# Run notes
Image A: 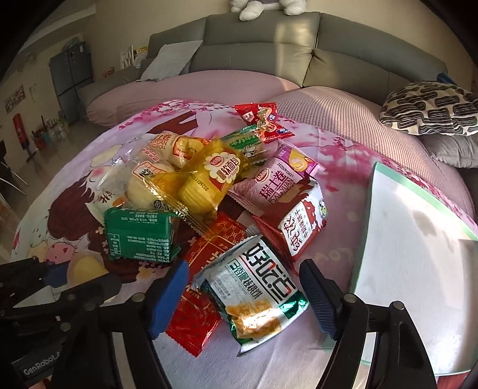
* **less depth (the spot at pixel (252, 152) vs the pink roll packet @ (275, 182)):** pink roll packet @ (275, 182)
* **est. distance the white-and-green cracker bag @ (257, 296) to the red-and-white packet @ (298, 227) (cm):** 6
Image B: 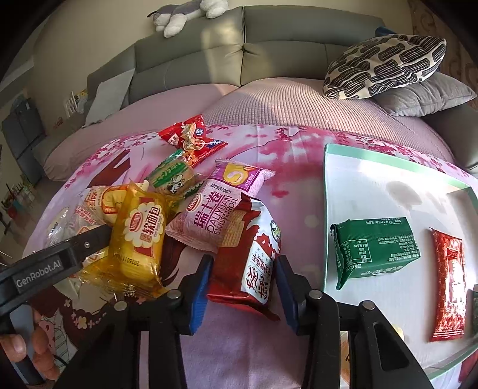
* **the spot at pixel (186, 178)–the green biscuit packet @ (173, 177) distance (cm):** 2
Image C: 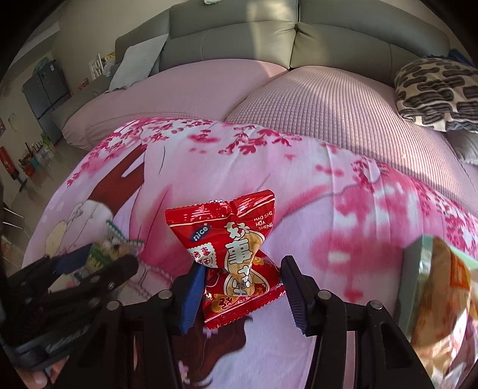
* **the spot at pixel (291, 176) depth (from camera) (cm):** 18
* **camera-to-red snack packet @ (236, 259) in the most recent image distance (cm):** 10
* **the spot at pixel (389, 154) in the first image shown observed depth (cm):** 29
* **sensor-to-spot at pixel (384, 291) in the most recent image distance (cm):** 11
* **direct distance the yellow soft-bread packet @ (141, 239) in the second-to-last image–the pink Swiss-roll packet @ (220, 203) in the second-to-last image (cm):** 7
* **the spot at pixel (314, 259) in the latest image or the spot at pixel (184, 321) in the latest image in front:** spot at pixel (184, 321) in the latest image
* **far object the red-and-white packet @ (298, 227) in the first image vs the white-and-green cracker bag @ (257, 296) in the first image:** red-and-white packet
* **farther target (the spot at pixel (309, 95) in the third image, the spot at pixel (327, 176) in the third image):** spot at pixel (309, 95) in the third image
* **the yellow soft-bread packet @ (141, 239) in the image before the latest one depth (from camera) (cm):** 12
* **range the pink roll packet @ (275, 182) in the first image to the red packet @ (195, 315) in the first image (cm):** 13
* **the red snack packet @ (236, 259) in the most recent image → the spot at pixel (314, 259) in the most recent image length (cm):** 7
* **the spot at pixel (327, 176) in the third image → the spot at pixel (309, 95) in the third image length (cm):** 21
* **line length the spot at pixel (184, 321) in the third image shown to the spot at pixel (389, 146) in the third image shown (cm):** 32
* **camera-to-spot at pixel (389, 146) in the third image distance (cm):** 20
